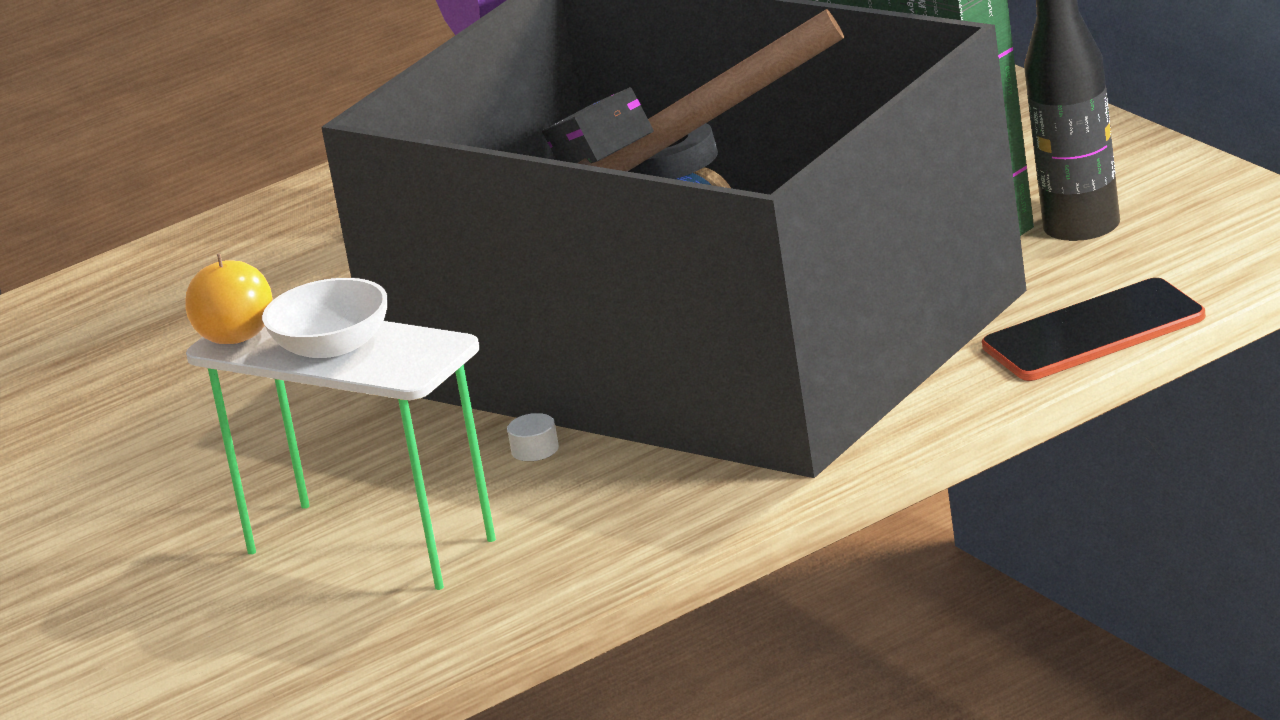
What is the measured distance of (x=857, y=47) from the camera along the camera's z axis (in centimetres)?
332.2

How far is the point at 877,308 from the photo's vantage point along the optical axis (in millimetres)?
3173

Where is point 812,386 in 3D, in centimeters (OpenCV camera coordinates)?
(12.1, 1.9, 311.8)

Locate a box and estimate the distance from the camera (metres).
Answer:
(599,129), 3.253 metres

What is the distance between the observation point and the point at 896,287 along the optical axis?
3.190 m

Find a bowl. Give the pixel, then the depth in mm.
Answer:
[326,316], 3095 mm

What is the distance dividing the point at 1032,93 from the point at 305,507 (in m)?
0.642

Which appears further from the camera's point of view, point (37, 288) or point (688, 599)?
point (37, 288)

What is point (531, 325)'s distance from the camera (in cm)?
323.2

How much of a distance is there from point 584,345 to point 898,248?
0.238 m

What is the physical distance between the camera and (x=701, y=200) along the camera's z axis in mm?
3077

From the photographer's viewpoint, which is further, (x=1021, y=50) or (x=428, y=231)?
(x=1021, y=50)

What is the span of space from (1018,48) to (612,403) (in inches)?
31.97

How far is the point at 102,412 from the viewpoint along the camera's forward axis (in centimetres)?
339.4

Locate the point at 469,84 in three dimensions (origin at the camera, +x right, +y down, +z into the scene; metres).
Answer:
(-0.130, -0.211, 3.391)

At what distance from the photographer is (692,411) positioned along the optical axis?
3.178 m

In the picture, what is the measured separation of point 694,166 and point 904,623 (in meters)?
1.000

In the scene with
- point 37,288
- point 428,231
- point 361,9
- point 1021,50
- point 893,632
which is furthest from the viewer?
point 361,9

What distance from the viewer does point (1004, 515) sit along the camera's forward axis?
4.209 meters
